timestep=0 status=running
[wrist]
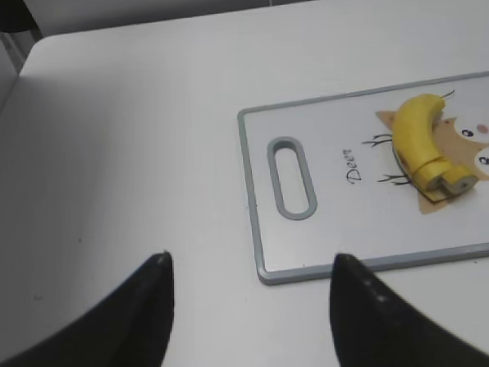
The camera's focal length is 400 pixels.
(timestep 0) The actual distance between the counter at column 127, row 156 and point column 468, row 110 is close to 38.4 cm.
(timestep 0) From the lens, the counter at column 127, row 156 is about 46.0 cm away.
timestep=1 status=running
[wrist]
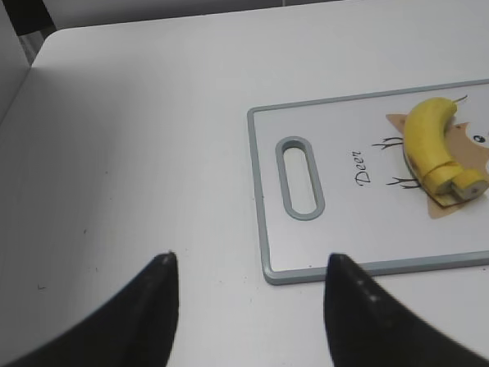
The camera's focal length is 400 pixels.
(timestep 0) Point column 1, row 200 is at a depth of 43.5 cm.
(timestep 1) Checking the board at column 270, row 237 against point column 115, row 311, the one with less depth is point column 115, row 311.
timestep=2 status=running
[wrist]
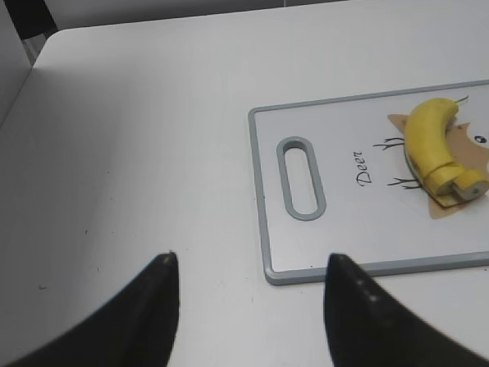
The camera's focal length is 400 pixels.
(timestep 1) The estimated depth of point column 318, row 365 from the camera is 31.0 cm.
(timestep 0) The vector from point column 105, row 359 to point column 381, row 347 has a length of 5.2 cm.
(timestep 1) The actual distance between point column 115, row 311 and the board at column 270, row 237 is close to 29.5 cm.
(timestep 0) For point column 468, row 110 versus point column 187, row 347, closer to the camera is point column 187, row 347.
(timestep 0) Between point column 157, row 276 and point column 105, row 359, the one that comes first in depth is point column 105, row 359.
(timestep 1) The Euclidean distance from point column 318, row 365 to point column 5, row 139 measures 42.9 cm.
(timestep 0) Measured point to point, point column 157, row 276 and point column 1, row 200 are 41.0 cm apart.
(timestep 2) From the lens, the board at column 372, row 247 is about 36.1 cm away.
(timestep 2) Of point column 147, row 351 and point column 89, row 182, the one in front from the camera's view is point column 147, row 351.
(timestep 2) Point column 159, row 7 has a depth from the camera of 63.7 cm.
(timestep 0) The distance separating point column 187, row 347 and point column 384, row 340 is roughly 28.0 cm.
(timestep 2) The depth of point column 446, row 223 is 37.0 cm.
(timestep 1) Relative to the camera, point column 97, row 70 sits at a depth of 55.7 cm.
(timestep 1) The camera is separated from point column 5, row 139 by 48.5 cm.
